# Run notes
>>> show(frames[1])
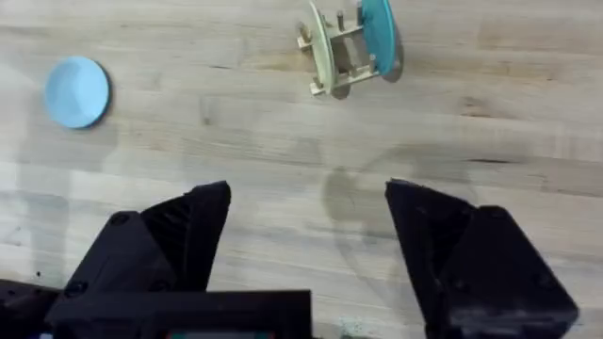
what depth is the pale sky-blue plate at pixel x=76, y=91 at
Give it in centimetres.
Maybe 55.5 cm.
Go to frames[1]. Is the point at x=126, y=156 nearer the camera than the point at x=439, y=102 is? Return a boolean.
False
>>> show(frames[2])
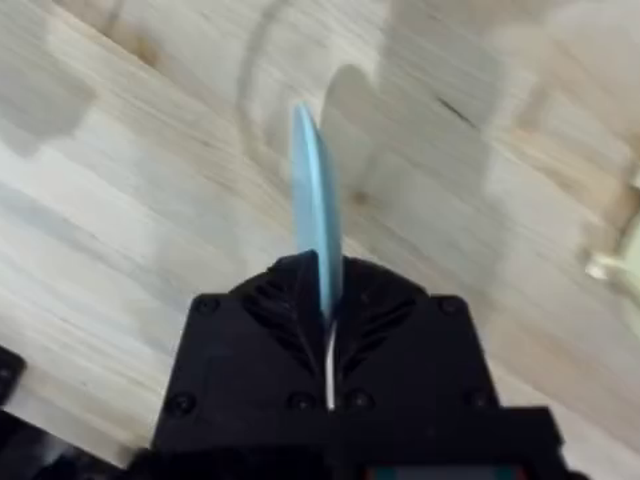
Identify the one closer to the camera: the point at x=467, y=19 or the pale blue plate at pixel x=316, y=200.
Pretty sure it's the pale blue plate at pixel x=316, y=200.
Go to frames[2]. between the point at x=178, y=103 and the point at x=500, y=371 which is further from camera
My answer is the point at x=500, y=371.
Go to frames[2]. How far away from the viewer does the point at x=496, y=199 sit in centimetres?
That's 33.7 cm.
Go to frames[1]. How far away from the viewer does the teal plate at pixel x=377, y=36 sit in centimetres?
Maybe 42.1 cm.
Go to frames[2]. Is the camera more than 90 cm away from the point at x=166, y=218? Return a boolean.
False
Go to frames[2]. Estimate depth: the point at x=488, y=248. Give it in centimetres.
I'd say 35.4 cm.
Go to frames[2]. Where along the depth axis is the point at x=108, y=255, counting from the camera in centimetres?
Maybe 38.2 cm.
